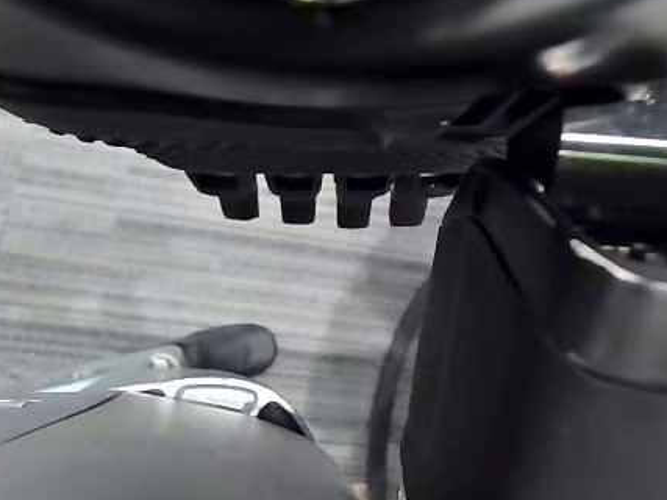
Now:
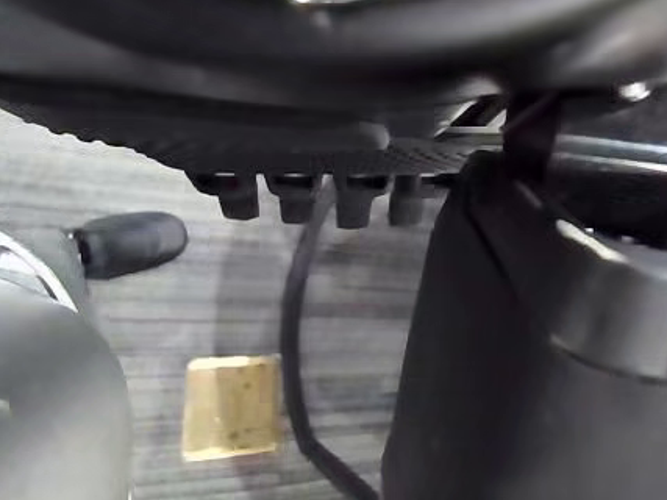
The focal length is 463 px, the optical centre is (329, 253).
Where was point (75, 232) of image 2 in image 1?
[179, 343]
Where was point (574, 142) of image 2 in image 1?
moved
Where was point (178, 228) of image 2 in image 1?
[269, 341]
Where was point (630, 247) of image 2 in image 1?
on the gripper
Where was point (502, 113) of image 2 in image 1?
on the gripper
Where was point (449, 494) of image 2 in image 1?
on the gripper
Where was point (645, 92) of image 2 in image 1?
moved
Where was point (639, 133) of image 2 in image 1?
moved
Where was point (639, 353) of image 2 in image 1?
moved
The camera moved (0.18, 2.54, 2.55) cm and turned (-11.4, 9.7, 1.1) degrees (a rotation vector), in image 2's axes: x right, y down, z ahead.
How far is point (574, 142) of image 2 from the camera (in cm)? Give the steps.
Match in image 1: it moved, so can't triangulate
Depth by eye ≈ 5.0 cm
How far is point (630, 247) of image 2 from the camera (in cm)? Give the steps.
Match in image 1: it moves with the camera, so can't triangulate
Depth by eye ≈ 4.3 cm
